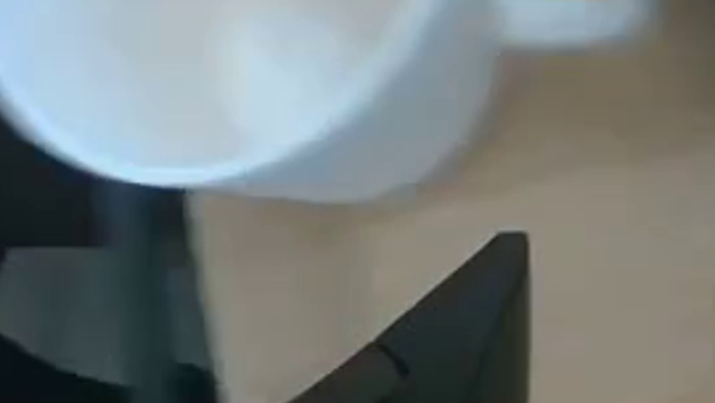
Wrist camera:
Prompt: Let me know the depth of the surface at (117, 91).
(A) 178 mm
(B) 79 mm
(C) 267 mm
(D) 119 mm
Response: (A)

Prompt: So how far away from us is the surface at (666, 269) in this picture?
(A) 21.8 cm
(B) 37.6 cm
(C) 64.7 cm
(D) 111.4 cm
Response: (A)

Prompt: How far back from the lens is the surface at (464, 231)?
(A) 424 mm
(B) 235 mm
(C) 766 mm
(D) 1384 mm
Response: (B)

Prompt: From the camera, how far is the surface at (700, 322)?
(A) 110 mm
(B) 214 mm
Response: (B)

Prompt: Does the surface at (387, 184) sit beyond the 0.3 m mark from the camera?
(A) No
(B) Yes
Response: (A)

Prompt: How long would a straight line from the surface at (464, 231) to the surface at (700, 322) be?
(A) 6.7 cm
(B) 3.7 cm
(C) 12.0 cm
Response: (A)

